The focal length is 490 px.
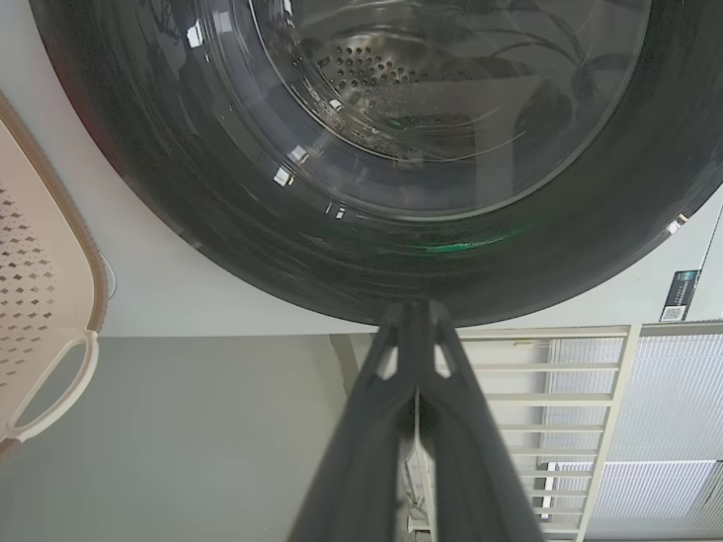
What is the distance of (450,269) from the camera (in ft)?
1.299

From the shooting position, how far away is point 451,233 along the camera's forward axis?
1.260 ft

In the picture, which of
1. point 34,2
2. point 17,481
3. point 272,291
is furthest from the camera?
point 17,481

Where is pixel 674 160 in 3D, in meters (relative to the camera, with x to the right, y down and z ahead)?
(0.214, -0.075, 0.302)

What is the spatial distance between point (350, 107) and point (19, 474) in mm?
547

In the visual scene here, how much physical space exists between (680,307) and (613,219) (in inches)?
6.68

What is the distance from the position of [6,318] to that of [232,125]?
0.891 ft

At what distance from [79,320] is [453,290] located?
33.4cm

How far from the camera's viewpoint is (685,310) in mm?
434

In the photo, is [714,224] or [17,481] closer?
[714,224]

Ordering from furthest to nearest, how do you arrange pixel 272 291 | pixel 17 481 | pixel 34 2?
pixel 17 481, pixel 272 291, pixel 34 2

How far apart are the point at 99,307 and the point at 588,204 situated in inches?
16.79

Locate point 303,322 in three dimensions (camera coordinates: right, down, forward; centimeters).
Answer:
(-5.6, 5.2, 49.7)

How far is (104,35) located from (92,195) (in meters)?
0.159

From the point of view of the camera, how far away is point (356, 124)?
0.400 meters

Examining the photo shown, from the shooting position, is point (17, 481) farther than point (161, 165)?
Yes

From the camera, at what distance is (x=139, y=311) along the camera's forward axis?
0.512 meters

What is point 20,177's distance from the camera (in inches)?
16.07

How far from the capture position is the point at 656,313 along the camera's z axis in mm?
440

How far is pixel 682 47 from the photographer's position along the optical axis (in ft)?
0.866

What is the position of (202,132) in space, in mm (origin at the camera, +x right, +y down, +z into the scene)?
(-117, -103, 366)

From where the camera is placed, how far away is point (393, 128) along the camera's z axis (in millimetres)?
397

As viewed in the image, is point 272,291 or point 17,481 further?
point 17,481
